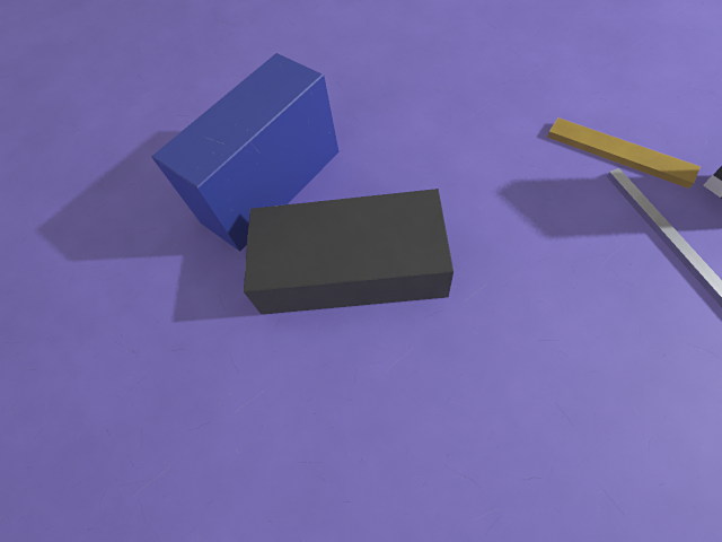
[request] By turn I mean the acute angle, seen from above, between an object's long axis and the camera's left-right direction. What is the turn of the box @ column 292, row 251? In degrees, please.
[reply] 3°.
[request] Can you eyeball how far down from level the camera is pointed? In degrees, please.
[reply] 61°.
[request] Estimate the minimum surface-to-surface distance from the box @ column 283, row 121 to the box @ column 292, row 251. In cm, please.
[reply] 0.7 cm.
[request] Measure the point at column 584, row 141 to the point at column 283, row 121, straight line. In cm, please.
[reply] 23.9 cm.
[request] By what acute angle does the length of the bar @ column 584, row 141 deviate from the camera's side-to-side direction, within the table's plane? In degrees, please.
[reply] 34°.
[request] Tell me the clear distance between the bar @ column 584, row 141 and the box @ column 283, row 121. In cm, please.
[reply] 17.6 cm.
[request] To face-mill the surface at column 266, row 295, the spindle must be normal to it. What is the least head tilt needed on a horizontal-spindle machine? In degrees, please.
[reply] 1°.
